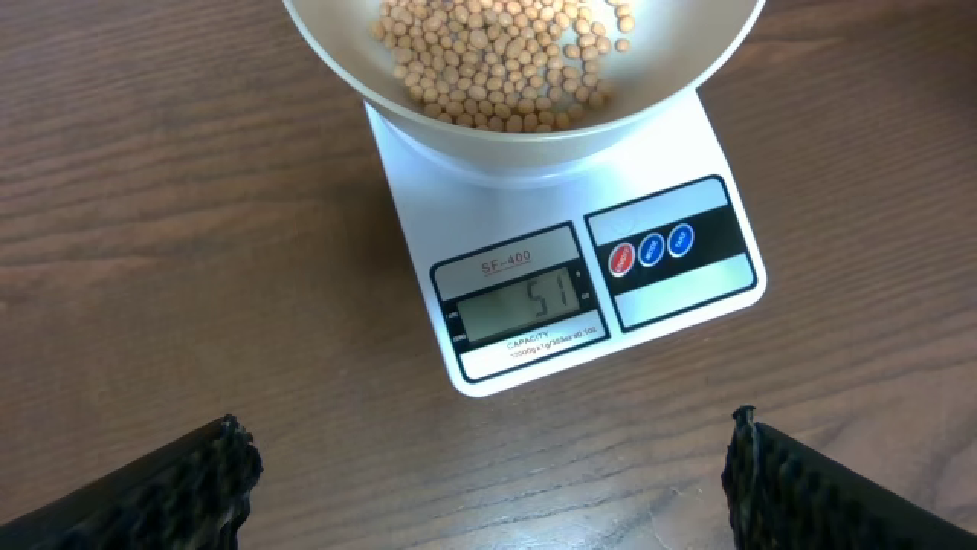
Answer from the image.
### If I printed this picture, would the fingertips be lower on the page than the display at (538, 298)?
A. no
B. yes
B.

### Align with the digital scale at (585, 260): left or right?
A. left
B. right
B.

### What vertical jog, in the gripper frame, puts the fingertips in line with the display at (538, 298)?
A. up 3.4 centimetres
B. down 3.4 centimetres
B.

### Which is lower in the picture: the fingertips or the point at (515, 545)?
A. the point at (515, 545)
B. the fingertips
A.

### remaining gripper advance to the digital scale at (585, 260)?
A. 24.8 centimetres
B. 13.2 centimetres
B.

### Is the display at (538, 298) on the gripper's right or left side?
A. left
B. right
B.

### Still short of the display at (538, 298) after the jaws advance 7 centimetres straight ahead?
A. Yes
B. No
A.

